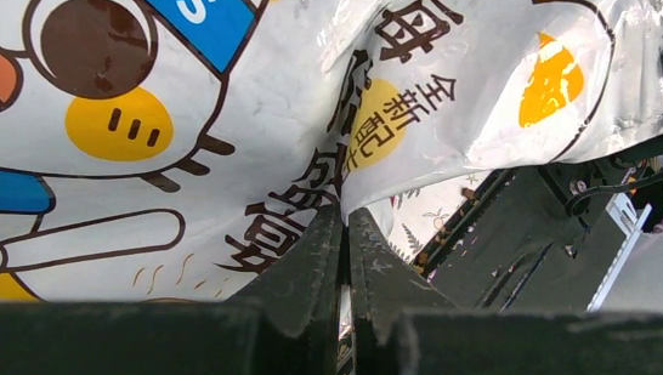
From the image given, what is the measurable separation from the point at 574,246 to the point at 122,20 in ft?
1.33

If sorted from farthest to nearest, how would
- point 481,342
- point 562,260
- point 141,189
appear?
point 562,260 → point 141,189 → point 481,342

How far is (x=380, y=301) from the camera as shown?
8.3 centimetres

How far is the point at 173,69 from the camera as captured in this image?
0.389 ft

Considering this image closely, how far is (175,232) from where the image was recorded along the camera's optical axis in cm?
15.3

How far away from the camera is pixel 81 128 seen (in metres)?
0.12

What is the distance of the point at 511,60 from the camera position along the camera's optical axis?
0.406 feet

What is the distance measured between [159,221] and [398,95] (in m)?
0.08

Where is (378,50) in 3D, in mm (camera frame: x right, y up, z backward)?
(12, 35, -130)

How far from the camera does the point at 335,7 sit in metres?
0.12

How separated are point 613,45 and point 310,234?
0.300 feet

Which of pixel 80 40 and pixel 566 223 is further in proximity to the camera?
pixel 566 223

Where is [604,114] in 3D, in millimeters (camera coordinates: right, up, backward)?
(74, 20, -138)

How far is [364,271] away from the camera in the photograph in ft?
0.32

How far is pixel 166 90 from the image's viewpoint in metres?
0.12

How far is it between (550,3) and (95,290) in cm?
15.3

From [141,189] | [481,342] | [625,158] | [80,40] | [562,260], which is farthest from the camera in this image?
[625,158]

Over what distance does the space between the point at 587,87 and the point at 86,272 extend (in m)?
0.15

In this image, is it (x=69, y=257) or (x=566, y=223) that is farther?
(x=566, y=223)

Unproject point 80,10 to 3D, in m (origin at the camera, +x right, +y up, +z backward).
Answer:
(-0.052, 0.037, -0.108)

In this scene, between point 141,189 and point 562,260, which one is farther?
point 562,260

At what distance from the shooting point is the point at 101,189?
13.9 centimetres

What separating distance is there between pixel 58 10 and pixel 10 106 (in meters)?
0.03
